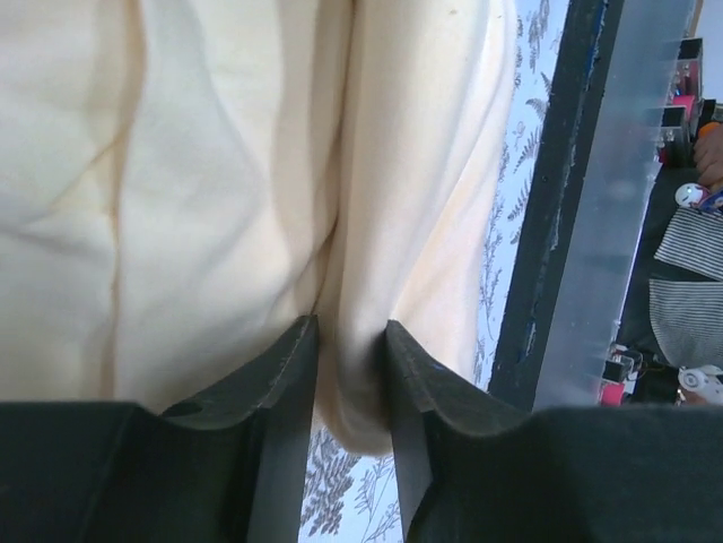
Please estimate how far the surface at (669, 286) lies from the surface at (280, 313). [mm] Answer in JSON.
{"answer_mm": 1027}
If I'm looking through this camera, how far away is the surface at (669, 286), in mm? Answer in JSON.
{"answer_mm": 909}
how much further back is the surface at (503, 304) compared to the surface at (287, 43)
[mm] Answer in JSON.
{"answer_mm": 186}
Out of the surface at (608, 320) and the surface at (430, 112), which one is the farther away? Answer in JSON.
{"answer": "surface at (608, 320)"}
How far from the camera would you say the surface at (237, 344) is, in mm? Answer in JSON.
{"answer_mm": 129}
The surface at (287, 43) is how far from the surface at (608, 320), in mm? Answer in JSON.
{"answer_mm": 675}
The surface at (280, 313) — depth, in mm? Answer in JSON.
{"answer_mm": 138}
